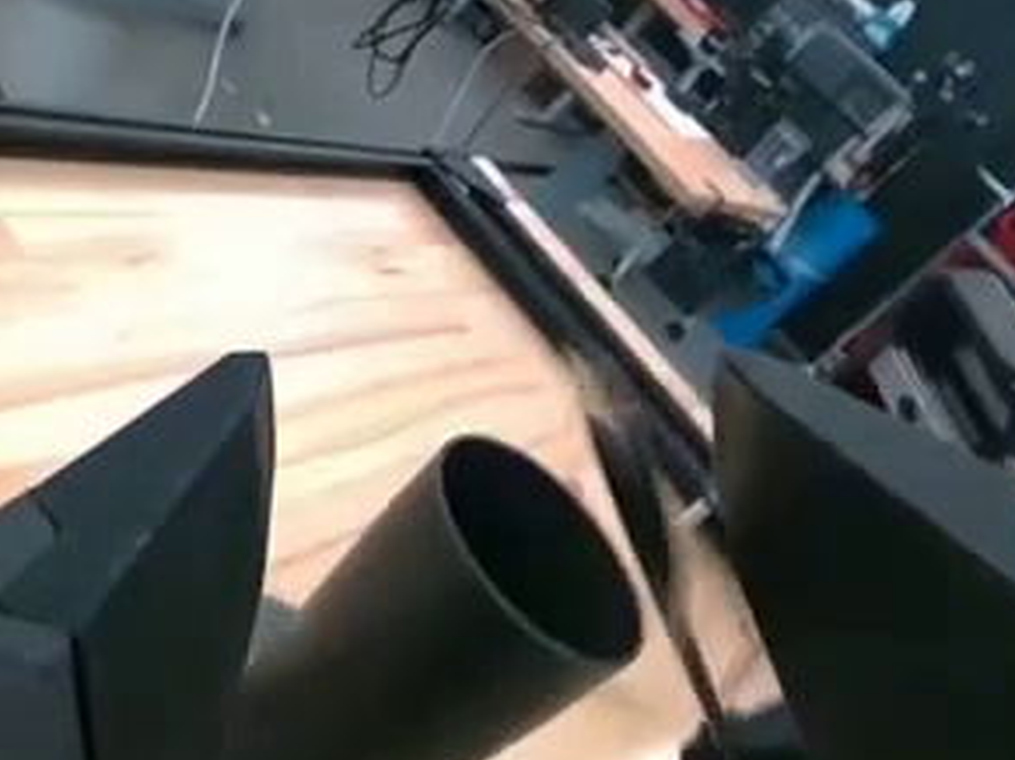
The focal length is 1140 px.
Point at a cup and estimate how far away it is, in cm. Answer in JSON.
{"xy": [460, 604], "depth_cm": 28.6}
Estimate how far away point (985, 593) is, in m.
0.07
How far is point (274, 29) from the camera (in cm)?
361.4
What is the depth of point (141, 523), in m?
0.07
